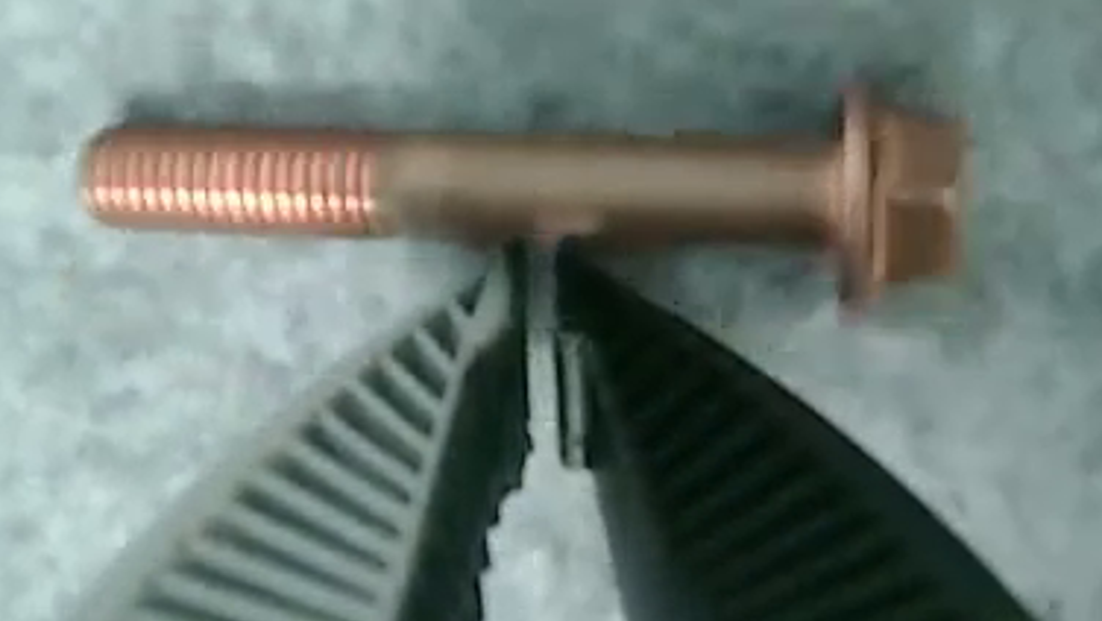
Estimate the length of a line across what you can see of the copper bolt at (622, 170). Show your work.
Actual span ~ 7.7 cm
Edges: (161, 123), (960, 205)
Span in pixels = sqrt((960 - 161)**2 + (205 - 123)**2) = 803 px
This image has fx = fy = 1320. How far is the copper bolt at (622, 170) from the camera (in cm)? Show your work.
Depth = focal length * actual span / span in pixels = 1320 * 7.7 / 803 = 12.7 cm
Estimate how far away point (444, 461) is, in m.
0.101
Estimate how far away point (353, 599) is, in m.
0.087
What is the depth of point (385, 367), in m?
0.108
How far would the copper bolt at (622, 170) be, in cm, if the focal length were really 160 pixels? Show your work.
Depth = focal length * actual span / span in pixels = 160 * 7.7 / 803 = 1.5 cm
